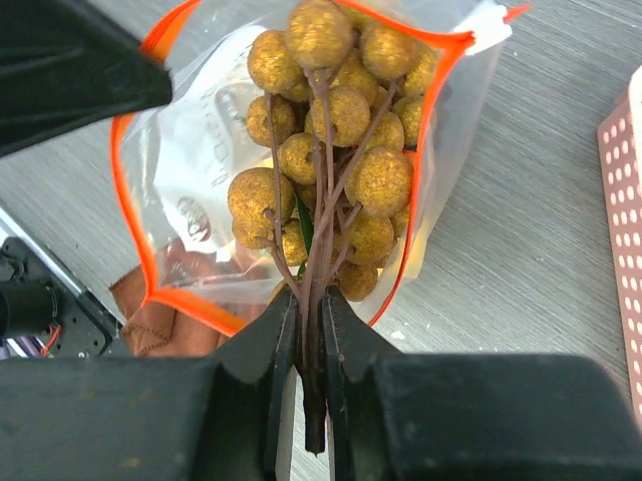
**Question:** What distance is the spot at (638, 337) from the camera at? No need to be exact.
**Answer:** ~0.26 m

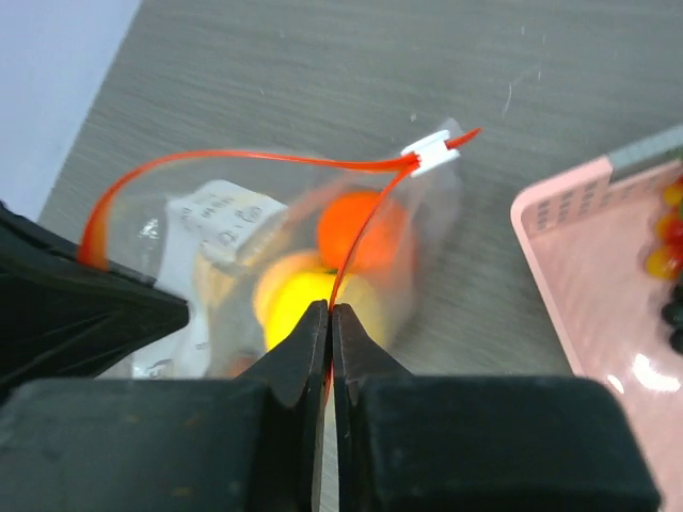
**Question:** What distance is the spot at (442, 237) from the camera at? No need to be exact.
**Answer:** ~0.37 m

